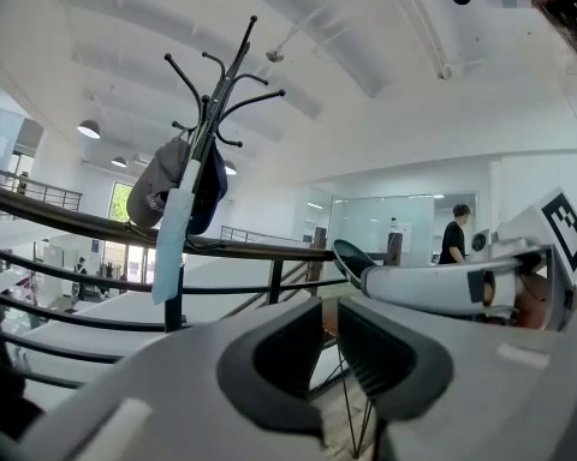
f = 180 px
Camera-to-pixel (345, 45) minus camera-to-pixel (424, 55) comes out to 0.40 m.
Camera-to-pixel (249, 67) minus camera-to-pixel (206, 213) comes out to 1.92 m.
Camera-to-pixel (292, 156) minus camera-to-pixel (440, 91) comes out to 2.54 m.
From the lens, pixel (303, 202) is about 4.10 m away.
